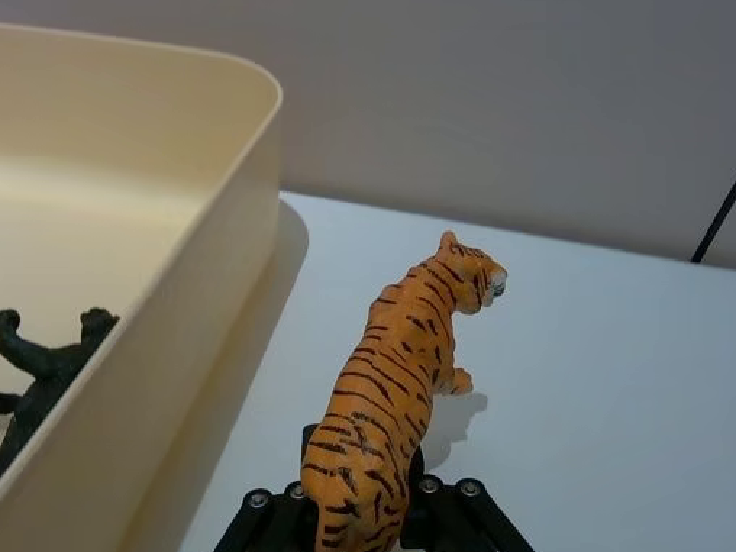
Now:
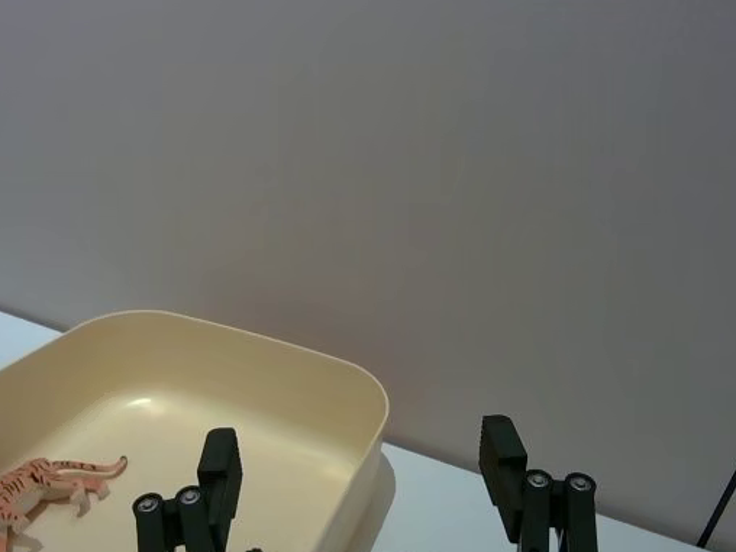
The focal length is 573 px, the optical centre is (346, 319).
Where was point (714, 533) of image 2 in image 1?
[711, 246]
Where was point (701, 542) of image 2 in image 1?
[696, 257]
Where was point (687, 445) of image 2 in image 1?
[698, 119]
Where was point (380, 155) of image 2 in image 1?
out of view
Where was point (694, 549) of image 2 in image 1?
[688, 268]
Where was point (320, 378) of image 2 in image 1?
[180, 89]
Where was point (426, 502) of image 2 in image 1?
[350, 252]
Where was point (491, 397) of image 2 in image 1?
[429, 92]
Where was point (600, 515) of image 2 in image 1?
[572, 246]
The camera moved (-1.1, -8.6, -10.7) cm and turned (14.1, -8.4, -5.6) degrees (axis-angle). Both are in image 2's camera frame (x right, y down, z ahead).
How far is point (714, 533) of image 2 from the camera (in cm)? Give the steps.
Same point in image 1: (711, 246)
Lens distortion: small
Without the rotation = (711, 246) rotated by (-14.1, 8.4, 5.6) degrees = (845, 433)
Shift in x = 845 - 714 = 131 px
Pixels from centre = 845 - 346 = 499 px
Depth = (focal length * move right - pixels from centre * move ahead) / shift = (573 * (-1.1) - 499 * (-10.7)) / 131 = (-630.3 - (-5339.3)) / 131 = 4709 / 131 = 35.9 cm
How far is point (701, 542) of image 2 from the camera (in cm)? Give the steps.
Same point in image 1: (696, 257)
Lens distortion: small
Without the rotation = (696, 257) rotated by (-14.1, 8.4, 5.6) degrees = (827, 443)
Shift in x = 827 - 701 = 126 px
Pixels from centre = 827 - 346 = 481 px
Depth = (focal length * move right - pixels from centre * move ahead) / shift = (573 * (-1.1) - 481 * (-10.7)) / 126 = (-630.3 - (-5146.7)) / 126 = 4516.4 / 126 = 35.8 cm
